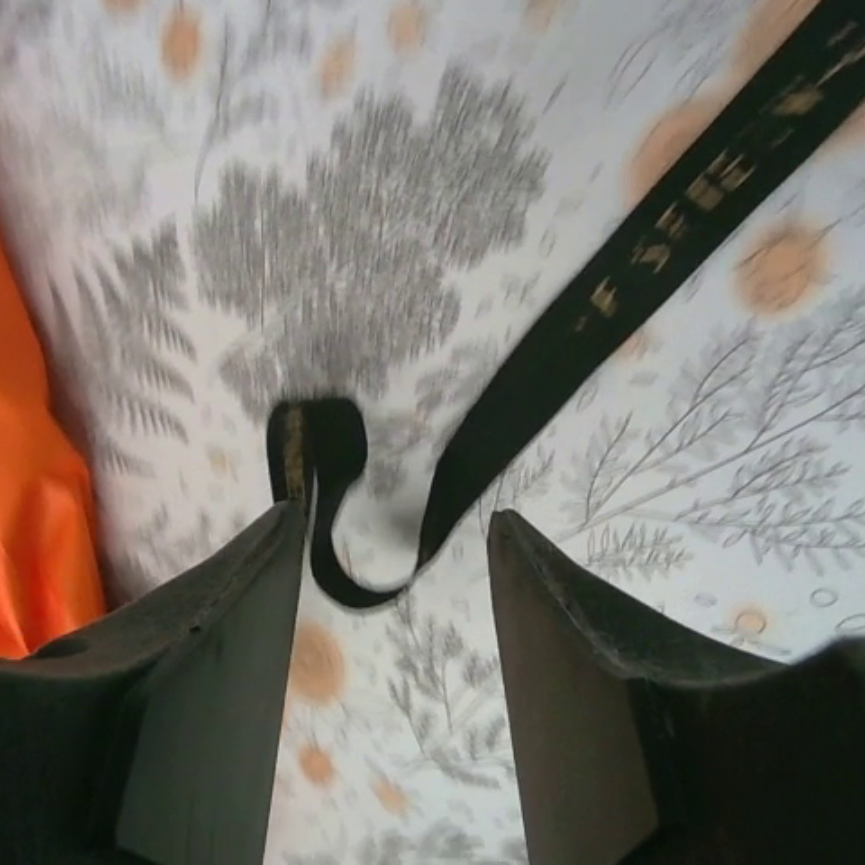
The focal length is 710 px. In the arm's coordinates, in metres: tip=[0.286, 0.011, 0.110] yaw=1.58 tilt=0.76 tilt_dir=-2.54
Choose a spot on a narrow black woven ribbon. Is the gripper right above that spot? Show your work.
Narrow black woven ribbon: pixel (849, 44)
Where the gripper would land: (538, 420)
Offset right in the picture ~ 0.074 m
Offset up in the picture ~ 0.105 m
Picture right, in the arm's axes = (cos(yaw), sin(yaw)) = (cos(1.58), sin(1.58)) = (-0.009, 1.000)
Picture up, in the arm's axes = (-sin(yaw), cos(yaw)) = (-1.000, -0.009)
Move = offset right * picture right + offset up * picture up = 0.074 * (-0.009, 1.000) + 0.105 * (-1.000, -0.009) = (-0.106, 0.073) m
New position = tip + move = (0.286, 0.011) + (-0.106, 0.073) = (0.180, 0.084) m
Distance to move = sqrt((-0.106)**2 + 0.073**2) = 0.129 m
Lined up (within 0.02 m)? 0.129 >= 0.02, so no
